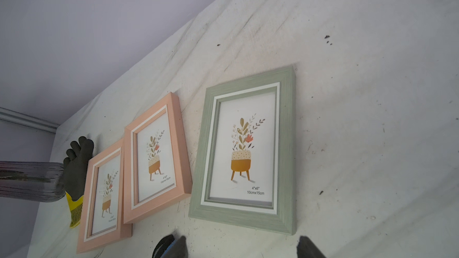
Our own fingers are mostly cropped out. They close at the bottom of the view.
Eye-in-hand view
To be level with the vase at [240, 157], the gripper must still advance 162mm.
